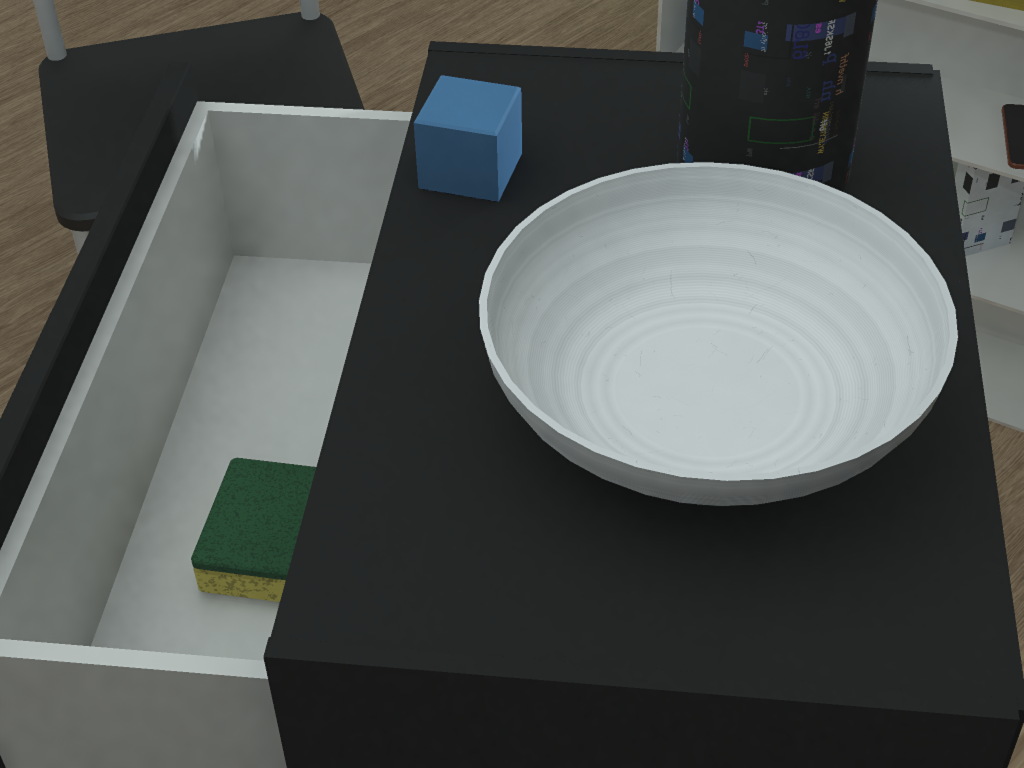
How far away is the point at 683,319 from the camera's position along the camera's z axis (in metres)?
0.686

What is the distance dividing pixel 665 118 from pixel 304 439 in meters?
0.248

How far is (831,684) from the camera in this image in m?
0.556

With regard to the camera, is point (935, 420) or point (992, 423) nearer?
point (935, 420)

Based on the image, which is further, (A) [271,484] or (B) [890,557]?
(A) [271,484]

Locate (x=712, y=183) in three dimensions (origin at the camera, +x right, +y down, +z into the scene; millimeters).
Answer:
(86, -86, 691)

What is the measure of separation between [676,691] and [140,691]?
0.694ft

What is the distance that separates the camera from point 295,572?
59.7 cm

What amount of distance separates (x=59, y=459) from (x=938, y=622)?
0.370 meters

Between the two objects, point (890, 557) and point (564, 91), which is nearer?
point (890, 557)

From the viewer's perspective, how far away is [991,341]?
2.555 meters

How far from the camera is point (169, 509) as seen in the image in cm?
80.3

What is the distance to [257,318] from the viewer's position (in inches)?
35.58

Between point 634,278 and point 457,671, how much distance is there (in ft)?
0.683

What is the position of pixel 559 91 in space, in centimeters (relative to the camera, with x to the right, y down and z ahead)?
(2.4, -14.9, 81.8)

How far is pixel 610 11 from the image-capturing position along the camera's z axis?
10.788 feet

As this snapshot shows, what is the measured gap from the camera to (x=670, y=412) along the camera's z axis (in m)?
0.647
